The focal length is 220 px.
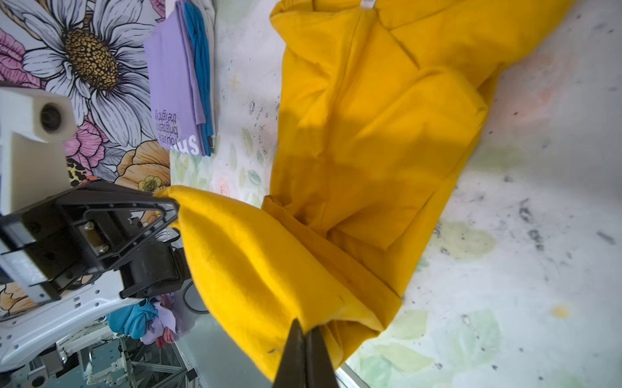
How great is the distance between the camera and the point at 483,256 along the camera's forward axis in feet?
0.515

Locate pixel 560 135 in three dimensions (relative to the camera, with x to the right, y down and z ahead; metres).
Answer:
(0.147, -0.038, 0.126)

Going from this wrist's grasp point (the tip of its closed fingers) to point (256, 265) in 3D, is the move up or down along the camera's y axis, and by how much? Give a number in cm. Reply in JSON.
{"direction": "up", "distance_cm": 2.0}

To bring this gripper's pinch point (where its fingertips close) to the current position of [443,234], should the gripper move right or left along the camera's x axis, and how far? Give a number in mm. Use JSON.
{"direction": "right", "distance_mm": 111}

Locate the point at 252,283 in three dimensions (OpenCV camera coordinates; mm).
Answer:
(-27, 38, 114)

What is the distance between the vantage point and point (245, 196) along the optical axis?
14.17 inches

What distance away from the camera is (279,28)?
0.712 ft

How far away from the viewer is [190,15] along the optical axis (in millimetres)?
325

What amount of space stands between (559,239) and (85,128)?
0.772 meters

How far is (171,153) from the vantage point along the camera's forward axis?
0.576 metres

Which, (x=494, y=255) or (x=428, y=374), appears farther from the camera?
(x=428, y=374)

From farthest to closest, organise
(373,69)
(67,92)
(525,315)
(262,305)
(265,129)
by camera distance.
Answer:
(67,92) > (265,129) > (373,69) > (525,315) > (262,305)

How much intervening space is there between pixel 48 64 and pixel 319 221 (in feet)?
2.054

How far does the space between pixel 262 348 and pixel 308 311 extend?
0.135 ft

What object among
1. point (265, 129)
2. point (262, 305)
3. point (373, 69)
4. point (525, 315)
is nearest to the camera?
point (262, 305)

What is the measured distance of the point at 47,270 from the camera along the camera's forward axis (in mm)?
160

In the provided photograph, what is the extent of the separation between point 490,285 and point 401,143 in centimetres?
11.5

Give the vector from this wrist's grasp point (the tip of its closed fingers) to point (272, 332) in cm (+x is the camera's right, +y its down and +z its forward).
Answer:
(-1.4, 0.6, 0.9)

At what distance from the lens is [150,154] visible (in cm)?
60.3

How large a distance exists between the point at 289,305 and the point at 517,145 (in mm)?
167

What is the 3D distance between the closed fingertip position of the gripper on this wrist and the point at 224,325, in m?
0.058

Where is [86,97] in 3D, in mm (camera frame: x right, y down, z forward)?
(-484, -225, 481)

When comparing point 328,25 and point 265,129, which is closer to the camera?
point 328,25

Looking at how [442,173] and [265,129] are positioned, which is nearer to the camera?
[442,173]

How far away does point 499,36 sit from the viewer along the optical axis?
121 millimetres

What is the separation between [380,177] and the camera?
0.607 ft

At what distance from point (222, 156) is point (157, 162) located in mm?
357
